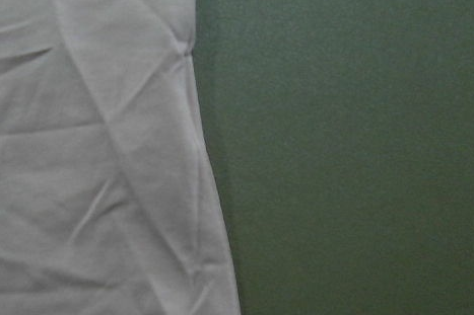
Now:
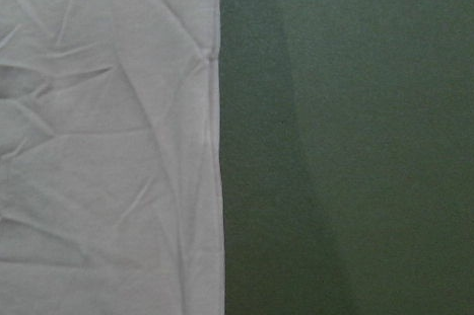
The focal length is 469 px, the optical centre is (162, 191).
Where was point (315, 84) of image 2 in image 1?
[300, 74]
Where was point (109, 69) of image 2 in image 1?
[48, 52]
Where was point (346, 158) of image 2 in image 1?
[338, 164]
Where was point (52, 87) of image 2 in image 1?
out of view
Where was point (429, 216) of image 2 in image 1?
[437, 233]
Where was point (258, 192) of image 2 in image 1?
[233, 206]
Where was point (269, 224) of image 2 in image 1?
[247, 244]
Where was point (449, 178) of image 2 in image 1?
[458, 188]
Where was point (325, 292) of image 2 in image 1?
out of view
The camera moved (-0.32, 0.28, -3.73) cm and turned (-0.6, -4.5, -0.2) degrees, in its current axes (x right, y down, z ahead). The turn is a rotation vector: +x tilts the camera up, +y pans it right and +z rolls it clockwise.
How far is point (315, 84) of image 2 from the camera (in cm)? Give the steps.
In image 1: (300, 74)
Lens distortion: small
With the camera's turn undone = (300, 74) rotated by (0.6, 4.5, 0.2) degrees = (342, 66)
Disparity in x = 342 - 315 = 27 px
Pixels from centre = 342 - 162 = 180 px
Depth = (focal length * move right - pixels from centre * move ahead) / disparity = (469 * (-0.32) - 180 * (-3.73)) / 27 = (-150.08 - (-671.4)) / 27 = 521.32 / 27 = 19.3 cm
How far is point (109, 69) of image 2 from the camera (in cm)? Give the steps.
In image 1: (48, 52)
Lens distortion: small
With the camera's turn undone = (48, 52) rotated by (0.6, 4.5, 0.2) degrees = (87, 49)
Disparity in x = 87 - 109 = -22 px
Pixels from centre = 87 - 162 = -75 px
Depth = (focal length * move right - pixels from centre * move ahead) / disparity = (469 * (-0.32) - (-75) * (-3.73)) / (-22) = (-150.08 - 279.75) / (-22) = -429.83 / (-22) = 19.5 cm
